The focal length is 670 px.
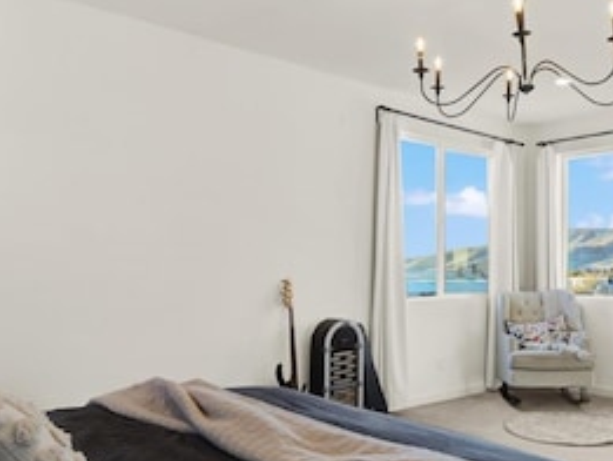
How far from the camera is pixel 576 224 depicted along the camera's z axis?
603cm

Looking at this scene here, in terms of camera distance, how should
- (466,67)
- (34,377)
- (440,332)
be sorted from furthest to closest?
(440,332) → (466,67) → (34,377)

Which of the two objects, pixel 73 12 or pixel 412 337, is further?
pixel 412 337

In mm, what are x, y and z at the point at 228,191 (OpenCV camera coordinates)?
(-467, -242, 4551)

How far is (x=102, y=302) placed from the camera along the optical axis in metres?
4.03

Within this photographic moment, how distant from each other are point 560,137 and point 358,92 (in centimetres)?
217

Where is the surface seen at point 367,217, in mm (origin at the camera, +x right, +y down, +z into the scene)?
(504, -94, 5210)

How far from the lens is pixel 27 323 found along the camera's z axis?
150 inches

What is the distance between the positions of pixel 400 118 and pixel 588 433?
2.82 m

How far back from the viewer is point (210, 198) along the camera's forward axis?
4.47 meters

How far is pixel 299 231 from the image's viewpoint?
15.9 feet

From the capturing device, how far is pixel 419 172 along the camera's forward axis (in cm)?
571

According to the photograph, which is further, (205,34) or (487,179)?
(487,179)

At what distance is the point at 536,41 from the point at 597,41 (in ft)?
1.25

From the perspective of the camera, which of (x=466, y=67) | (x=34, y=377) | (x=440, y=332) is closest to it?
(x=34, y=377)

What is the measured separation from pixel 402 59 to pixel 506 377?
105 inches

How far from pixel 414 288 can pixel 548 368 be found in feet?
4.24

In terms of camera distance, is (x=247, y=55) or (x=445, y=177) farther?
(x=445, y=177)

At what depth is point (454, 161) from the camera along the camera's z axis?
597 centimetres

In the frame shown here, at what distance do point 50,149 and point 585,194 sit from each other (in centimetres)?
448

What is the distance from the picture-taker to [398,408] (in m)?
5.13

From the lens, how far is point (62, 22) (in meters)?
4.02

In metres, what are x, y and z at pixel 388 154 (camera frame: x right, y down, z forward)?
(0.67, -0.59, 5.24)
